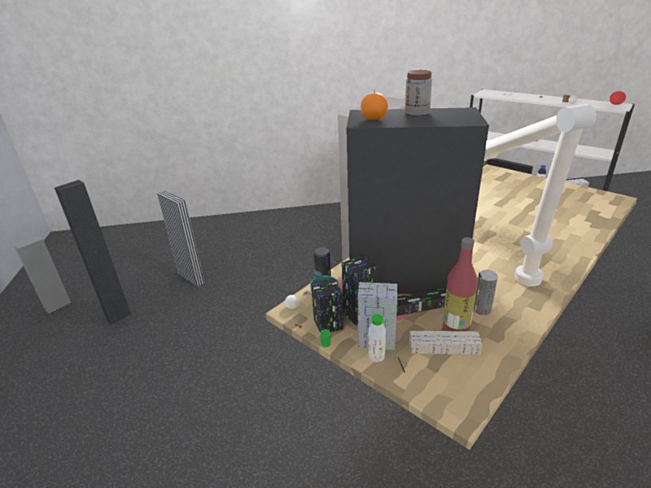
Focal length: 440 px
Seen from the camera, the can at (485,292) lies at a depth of 127 cm.
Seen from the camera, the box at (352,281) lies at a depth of 123 cm.
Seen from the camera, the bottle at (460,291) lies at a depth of 115 cm.
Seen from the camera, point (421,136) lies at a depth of 115 cm.
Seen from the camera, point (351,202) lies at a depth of 127 cm.
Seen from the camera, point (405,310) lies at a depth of 132 cm.
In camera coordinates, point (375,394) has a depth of 223 cm.
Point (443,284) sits 138 cm from the camera.
